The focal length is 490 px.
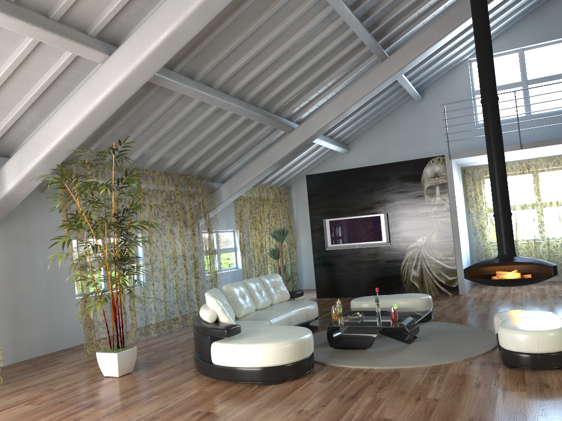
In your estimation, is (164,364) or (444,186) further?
(444,186)

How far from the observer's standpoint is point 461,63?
34.7ft

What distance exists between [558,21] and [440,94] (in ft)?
8.49

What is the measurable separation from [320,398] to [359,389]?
0.36 m

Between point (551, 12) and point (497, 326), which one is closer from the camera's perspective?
point (497, 326)

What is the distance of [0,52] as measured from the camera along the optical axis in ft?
14.6

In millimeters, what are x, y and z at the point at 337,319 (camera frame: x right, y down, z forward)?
(643, 1233, 5507)

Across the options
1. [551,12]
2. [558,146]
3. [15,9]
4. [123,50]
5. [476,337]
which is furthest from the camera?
[551,12]

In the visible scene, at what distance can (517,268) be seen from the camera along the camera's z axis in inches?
278

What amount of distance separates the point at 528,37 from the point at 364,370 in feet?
28.2

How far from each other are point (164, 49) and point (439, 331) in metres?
4.44

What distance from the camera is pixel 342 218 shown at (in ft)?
32.5

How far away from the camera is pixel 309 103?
8.77 meters

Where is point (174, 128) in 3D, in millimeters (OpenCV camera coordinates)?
(-1577, -1212, 7191)

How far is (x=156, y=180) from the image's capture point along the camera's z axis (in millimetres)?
11761

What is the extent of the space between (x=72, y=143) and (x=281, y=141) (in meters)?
4.26

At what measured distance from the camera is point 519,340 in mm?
4138

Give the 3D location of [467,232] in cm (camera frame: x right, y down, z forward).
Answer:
(398, 46, 1037)

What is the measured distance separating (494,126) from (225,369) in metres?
4.89

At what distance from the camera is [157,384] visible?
185 inches

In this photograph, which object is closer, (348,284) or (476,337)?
(476,337)

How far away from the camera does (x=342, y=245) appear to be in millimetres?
9905

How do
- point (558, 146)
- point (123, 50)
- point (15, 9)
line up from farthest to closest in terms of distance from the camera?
point (558, 146), point (123, 50), point (15, 9)
